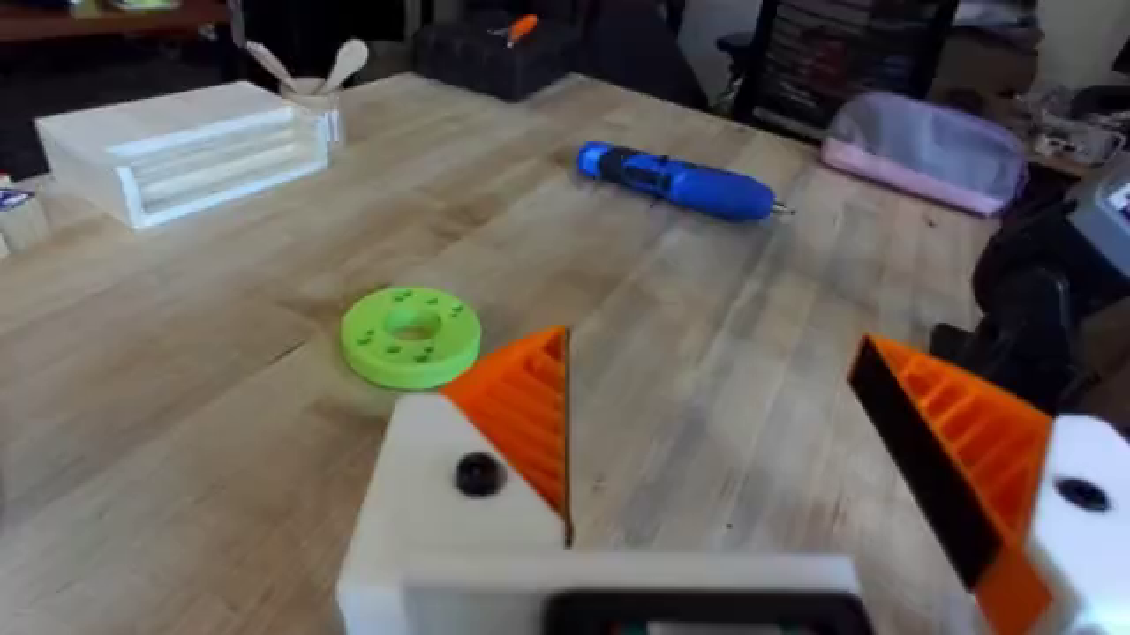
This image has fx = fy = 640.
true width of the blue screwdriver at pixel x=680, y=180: 4.3 cm
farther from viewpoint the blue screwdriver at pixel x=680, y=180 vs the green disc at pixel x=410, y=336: The blue screwdriver
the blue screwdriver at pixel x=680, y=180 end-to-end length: 25.0 cm
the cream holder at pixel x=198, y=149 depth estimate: 54.7 cm
